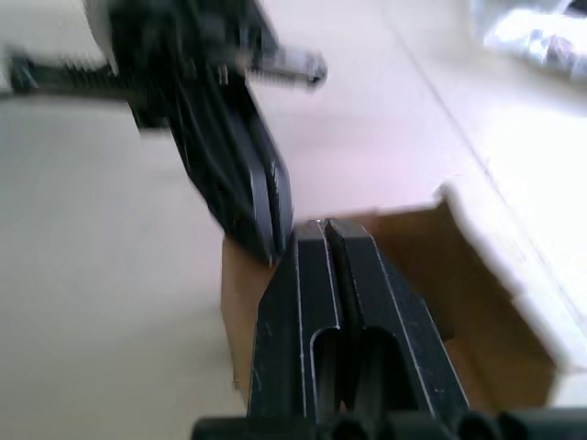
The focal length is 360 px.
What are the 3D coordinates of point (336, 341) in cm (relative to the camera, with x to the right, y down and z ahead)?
(0.7, 2.0, 6.0)

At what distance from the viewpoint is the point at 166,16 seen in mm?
116

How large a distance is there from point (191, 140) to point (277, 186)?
0.033 metres

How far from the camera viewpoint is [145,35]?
0.388 ft

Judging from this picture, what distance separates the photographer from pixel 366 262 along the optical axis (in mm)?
71

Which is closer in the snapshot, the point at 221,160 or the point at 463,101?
the point at 221,160

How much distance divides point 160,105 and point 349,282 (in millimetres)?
101

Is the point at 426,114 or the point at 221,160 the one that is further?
the point at 426,114

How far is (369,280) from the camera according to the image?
6.7 centimetres

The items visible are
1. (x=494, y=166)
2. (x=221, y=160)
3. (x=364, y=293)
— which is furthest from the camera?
(x=494, y=166)

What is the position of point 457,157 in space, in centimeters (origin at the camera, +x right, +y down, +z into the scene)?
(13.1, -5.3, 28.8)

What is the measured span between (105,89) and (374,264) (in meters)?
0.111

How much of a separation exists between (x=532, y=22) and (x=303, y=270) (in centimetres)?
44.0

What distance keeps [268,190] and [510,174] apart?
0.259m

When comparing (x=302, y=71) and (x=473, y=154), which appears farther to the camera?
(x=473, y=154)

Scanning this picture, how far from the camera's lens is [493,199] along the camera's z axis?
275mm

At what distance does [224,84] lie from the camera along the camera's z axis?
0.127m

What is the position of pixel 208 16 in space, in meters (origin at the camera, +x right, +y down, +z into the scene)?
(-0.029, -0.071, 0.122)

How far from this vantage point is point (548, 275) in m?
0.245

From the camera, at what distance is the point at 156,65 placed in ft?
0.403

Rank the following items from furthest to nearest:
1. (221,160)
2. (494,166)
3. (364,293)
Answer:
(494,166), (221,160), (364,293)

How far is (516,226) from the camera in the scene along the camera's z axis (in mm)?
266

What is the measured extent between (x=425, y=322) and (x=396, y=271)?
12mm
